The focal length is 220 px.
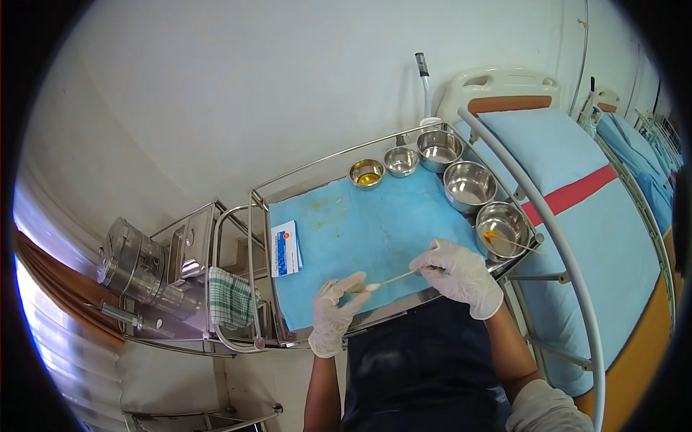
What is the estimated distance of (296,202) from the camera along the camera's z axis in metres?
0.55

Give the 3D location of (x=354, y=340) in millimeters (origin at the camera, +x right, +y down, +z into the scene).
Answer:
(5, 356, 582)

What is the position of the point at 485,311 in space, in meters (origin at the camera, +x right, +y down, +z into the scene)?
(0.188, 0.130, 0.253)

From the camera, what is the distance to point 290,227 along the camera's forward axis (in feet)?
1.64

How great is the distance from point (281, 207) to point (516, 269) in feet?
2.45

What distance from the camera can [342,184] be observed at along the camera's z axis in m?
0.55

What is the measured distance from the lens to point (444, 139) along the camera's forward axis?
49.8 cm

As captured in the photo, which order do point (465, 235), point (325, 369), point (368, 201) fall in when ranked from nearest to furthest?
point (325, 369) → point (465, 235) → point (368, 201)

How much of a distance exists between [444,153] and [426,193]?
0.471ft

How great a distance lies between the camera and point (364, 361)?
1.598ft

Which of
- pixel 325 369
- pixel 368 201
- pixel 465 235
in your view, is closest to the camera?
pixel 325 369

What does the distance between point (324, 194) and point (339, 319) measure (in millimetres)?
314

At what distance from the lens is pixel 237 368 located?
1.11 m

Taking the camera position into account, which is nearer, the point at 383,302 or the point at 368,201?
the point at 383,302

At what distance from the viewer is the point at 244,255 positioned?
56.28 inches

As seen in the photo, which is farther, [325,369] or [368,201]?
[368,201]

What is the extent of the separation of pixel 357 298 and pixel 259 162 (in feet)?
4.30

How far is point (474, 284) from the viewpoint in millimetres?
259

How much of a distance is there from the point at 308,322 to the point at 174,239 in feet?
1.99

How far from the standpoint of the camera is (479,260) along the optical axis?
28.6 centimetres

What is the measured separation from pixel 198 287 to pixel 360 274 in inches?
27.76

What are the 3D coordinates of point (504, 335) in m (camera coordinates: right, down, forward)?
(0.227, 0.174, 0.239)
